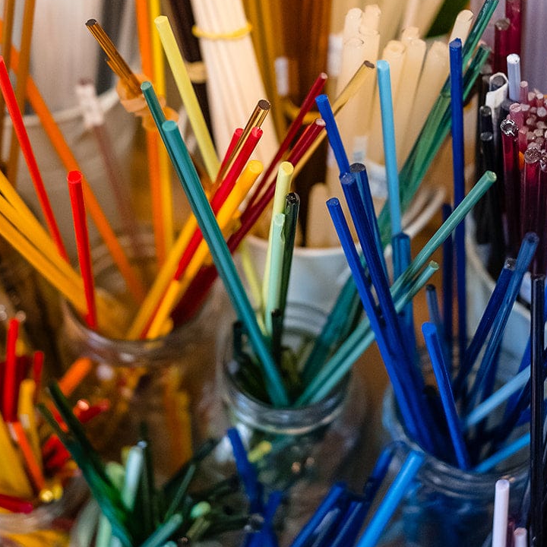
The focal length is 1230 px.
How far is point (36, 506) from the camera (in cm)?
54.8
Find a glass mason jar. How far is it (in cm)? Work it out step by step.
Position in the image: (146, 377)
Edges: (105, 250), (178, 466)
Size in the image = sqrt((178 - 105)^2 + (466 - 250)^2) = 228 px
Physical size ≈ 11.0 cm
Distance from the camera = focal length * physical size / size in the image = 1230 * 11.0 / 228 = 59.3 cm
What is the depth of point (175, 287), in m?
0.534
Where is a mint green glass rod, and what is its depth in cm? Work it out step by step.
Position in the image: (399, 296)
Edges: (306, 403), (494, 175)
Size in the image = sqrt((494 - 306)^2 + (403 - 175)^2) = 296 px
Physical size ≈ 12.5 cm
Distance from the camera = focal length * physical size / size in the image = 1230 * 12.5 / 296 = 51.9 cm
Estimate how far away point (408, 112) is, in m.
0.535
